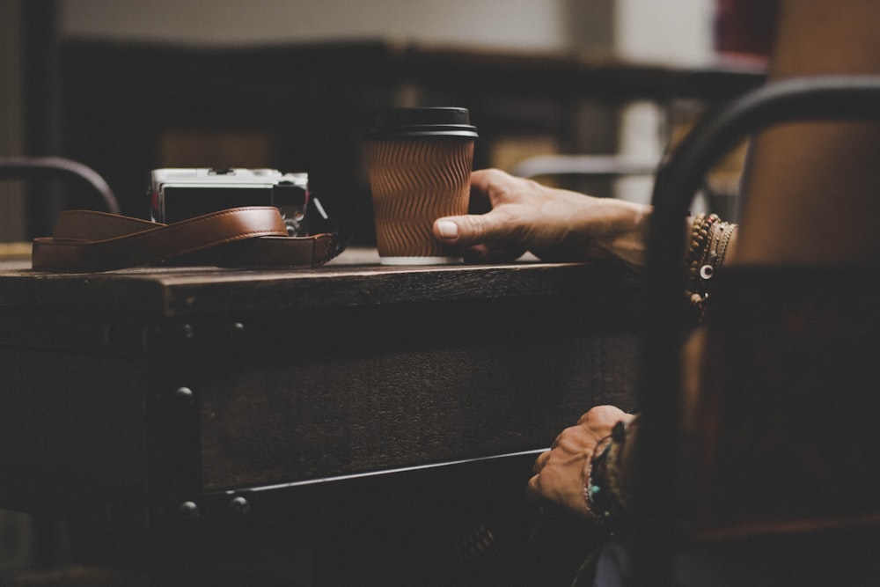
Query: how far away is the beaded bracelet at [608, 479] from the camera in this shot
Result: 1.126 m or so.
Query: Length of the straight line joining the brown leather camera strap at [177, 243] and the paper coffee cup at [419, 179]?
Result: Close to 0.200 m.
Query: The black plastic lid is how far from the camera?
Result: I'd say 1.253 m.
